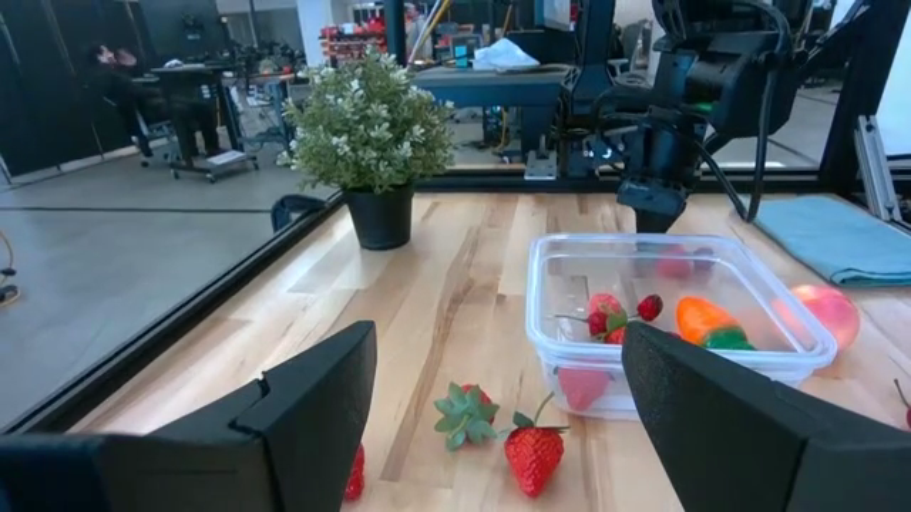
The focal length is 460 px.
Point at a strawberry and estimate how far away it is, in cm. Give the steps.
Location: (466, 407)
Edge pixels: (466, 384), (466, 440)
Size in the image = 440 - 384 = 56 px
Real size ~ 3.4 cm
Depth = focal length * real size / size in the image = 460 * 3.4 / 56 = 27.9 cm
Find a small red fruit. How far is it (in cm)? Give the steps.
Location: (584, 383)
Edge pixels: (562, 390), (605, 390)
Size in the image = 605 - 562 = 43 px
Real size ~ 2.6 cm
Depth = focal length * real size / size in the image = 460 * 2.6 / 43 = 27.8 cm
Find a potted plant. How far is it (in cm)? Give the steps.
Location: (372, 144)
Edge pixels: (290, 106), (424, 176)
Size in the image = sqrt((424 - 290)**2 + (176 - 106)**2) = 151 px
Real size ~ 15.7 cm
Depth = focal length * real size / size in the image = 460 * 15.7 / 151 = 47.8 cm
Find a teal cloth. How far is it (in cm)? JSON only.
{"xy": [846, 243], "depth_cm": 46.7}
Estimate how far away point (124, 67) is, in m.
3.484
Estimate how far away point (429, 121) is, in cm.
47.8
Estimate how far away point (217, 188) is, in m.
3.248
